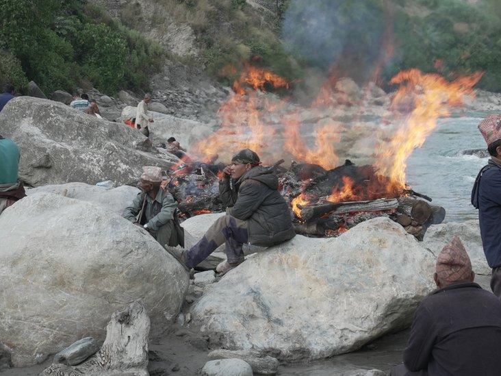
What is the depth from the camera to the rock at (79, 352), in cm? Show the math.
Edges: (57, 363), (96, 339)
Actual span across the view ~ 31.9 cm
Span in pixels = sqrt((96 - 57)**2 + (363 - 339)**2) = 46 px
Focal length ~ 670 px
Depth = focal length * actual span / span in pixels = 670 * 31.9 / 46 = 464.6 cm
